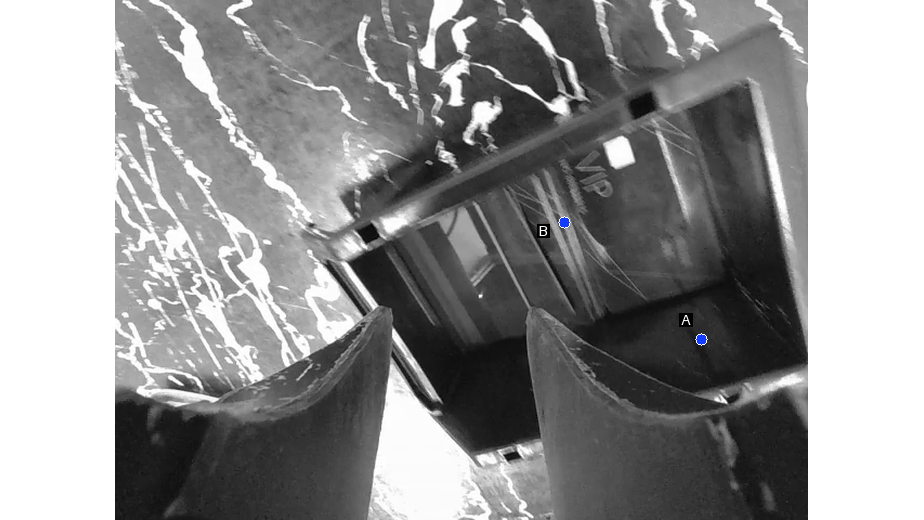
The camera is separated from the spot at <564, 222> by 20.9 cm.
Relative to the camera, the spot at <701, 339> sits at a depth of 17.0 cm.
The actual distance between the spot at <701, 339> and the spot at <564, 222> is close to 7.9 cm.
